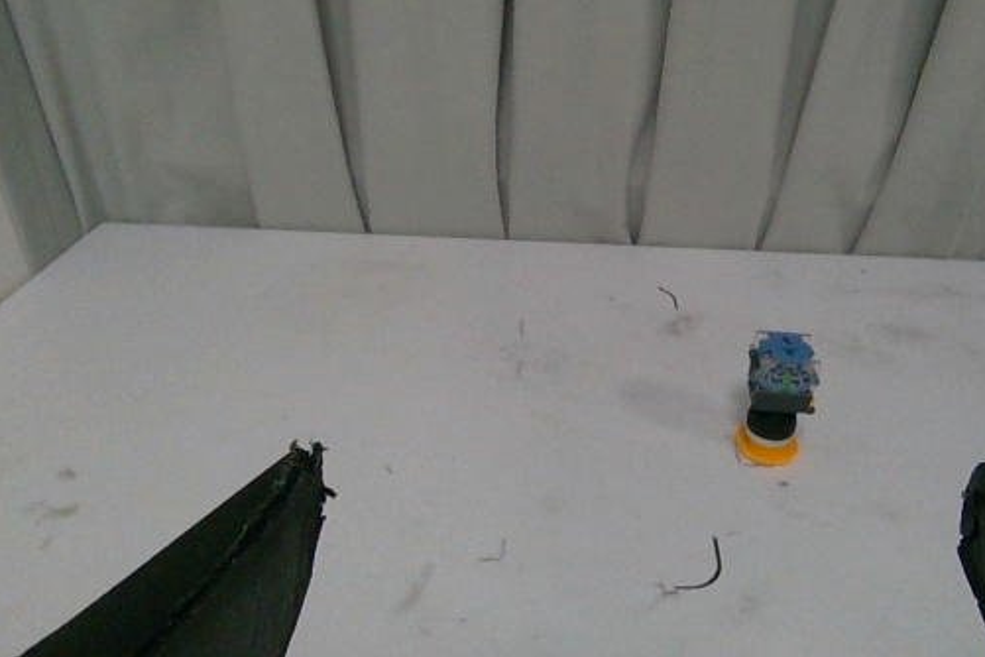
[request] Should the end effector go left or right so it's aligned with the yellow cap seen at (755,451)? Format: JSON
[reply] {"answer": "right"}
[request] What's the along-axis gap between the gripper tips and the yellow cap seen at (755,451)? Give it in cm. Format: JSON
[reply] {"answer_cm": 28.0}
